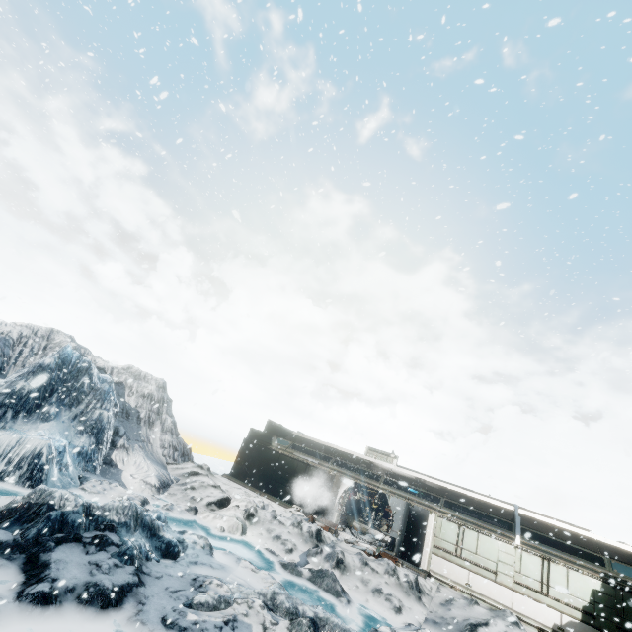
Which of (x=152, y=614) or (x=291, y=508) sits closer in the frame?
(x=152, y=614)

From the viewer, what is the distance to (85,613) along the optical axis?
6.42 meters

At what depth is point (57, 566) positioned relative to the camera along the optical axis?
7.02 metres

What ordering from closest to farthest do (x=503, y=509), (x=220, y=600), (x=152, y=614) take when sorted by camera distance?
(x=152, y=614) < (x=220, y=600) < (x=503, y=509)

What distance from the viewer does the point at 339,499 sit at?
19.8 meters

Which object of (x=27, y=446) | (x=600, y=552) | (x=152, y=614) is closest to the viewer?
(x=152, y=614)

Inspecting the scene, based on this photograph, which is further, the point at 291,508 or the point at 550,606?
the point at 291,508

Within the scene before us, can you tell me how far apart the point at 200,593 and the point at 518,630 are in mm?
12611

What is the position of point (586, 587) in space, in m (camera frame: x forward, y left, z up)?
(13.85, -11.84, -11.88)

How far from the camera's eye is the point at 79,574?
7105 mm

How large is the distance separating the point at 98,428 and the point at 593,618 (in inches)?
964

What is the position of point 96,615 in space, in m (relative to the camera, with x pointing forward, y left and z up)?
(6.47, 4.50, -6.14)

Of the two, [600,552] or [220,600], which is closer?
[220,600]

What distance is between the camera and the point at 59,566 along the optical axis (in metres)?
7.05

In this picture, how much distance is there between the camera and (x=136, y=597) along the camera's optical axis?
7.34 metres

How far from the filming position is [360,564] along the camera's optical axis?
47.0 feet

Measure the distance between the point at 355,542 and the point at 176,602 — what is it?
11956 millimetres

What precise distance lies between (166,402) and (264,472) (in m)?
8.90

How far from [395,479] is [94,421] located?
59.9ft

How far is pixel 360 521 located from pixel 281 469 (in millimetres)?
8518

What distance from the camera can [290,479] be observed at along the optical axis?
2155cm

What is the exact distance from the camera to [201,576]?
9.27 metres

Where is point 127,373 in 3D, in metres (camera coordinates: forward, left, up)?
(23.12, 13.77, -4.23)
